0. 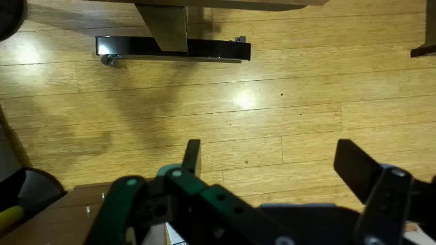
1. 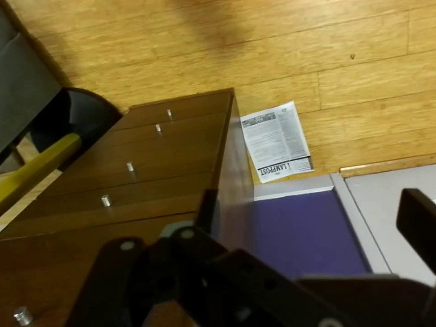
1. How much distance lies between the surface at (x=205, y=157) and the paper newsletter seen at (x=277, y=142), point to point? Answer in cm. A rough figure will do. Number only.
62
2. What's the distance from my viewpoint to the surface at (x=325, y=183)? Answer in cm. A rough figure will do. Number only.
125
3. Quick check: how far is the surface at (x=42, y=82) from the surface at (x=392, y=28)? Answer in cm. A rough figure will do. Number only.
115
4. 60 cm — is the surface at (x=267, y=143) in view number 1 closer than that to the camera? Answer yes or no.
no
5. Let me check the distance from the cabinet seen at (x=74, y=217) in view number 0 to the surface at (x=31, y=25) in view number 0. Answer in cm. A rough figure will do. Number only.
84
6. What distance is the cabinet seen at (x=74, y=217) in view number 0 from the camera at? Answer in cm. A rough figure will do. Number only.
79
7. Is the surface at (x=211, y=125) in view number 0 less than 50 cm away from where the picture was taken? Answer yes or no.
no
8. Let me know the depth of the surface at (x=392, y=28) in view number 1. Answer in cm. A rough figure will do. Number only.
104
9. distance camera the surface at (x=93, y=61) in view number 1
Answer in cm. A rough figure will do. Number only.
117
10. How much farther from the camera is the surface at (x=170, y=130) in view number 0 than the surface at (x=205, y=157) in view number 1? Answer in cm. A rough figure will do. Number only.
49
